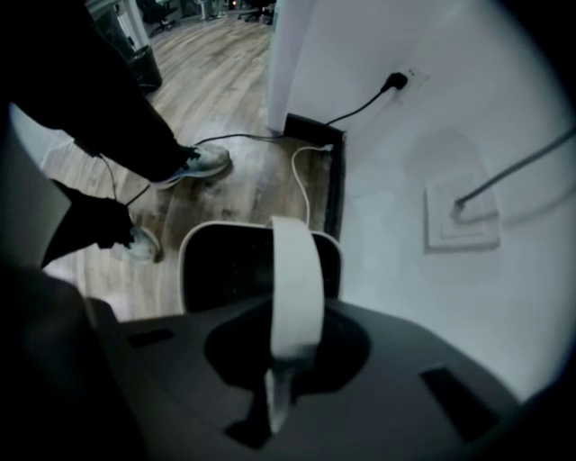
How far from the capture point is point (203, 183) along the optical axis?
0.38 metres

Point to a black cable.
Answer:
[362, 108]

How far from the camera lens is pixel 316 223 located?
0.44m

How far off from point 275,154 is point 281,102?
0.17m

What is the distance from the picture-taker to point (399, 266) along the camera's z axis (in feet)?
0.53

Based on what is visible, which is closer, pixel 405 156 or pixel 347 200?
pixel 405 156

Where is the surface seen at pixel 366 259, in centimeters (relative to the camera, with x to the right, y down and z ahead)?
(14.8, 6.0, 23.4)

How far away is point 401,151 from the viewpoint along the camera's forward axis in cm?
17.9

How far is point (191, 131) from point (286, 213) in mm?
495

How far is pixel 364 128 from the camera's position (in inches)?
11.67

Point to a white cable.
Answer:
(301, 185)

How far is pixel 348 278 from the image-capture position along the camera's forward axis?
270 mm

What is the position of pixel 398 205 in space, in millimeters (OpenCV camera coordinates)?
(177, -37, 183)

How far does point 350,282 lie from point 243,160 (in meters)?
0.47

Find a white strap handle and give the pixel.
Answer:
[296,284]

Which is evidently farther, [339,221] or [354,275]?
[339,221]

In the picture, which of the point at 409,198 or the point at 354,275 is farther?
the point at 354,275

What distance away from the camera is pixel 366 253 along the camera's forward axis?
237 millimetres

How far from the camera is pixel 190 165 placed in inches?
13.06

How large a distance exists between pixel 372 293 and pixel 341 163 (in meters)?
0.39
